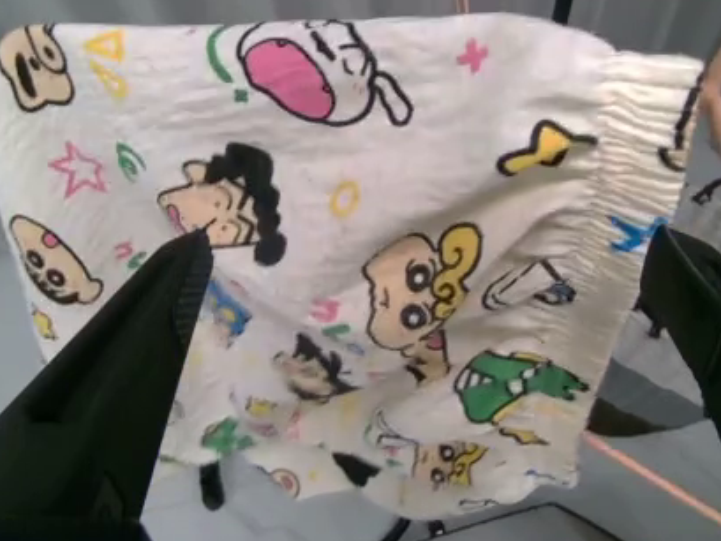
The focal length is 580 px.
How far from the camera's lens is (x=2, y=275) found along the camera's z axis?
1.539m

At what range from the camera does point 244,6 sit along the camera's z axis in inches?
47.22

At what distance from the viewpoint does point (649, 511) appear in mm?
1097

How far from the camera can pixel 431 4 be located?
4.090 feet

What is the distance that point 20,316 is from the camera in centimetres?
146.9

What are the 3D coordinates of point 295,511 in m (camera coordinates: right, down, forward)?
(-0.128, 0.482, 1.143)

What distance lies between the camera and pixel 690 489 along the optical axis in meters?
1.104

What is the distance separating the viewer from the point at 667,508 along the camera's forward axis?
1.095 metres

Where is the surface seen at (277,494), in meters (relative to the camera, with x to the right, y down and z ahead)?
(-0.166, 0.455, 1.163)

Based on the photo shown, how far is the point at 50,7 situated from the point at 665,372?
50.67 inches

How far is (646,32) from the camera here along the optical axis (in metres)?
1.446

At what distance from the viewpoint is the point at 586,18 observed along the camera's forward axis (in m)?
1.353

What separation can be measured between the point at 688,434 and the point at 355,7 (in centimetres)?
115.4

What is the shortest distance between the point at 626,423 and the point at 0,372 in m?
1.403

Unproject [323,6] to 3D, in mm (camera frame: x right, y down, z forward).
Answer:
(-79, -580, 1239)
